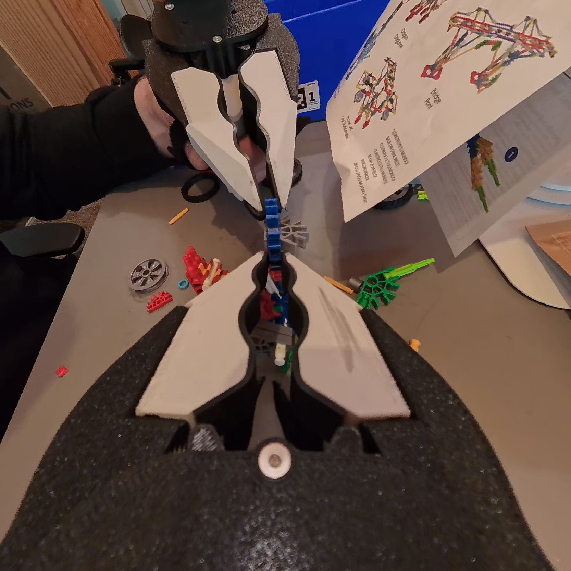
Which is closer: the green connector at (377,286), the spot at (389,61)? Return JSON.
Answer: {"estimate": "spot at (389,61)"}
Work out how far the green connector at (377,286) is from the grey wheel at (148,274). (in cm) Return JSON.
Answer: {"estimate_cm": 20.0}
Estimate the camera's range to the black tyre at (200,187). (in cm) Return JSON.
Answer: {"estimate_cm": 31.7}
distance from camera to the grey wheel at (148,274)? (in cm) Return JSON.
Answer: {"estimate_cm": 25.1}
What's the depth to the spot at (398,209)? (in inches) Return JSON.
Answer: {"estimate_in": 9.6}
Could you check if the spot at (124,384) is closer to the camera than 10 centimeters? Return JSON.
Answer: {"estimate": true}
